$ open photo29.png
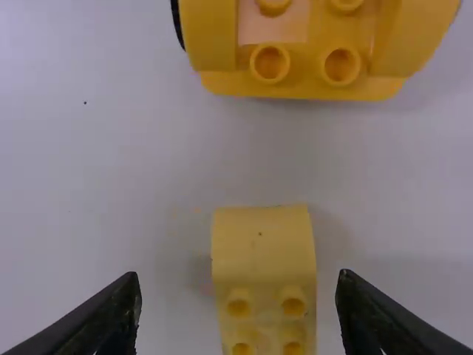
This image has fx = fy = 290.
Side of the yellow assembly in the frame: right.
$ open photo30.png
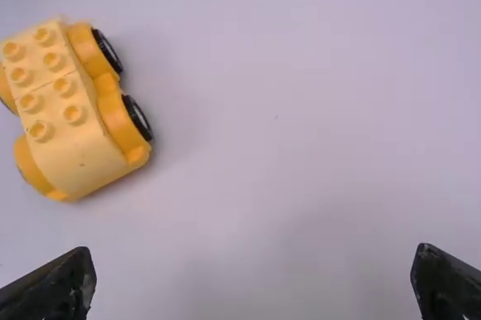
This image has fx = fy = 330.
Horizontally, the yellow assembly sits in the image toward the left.
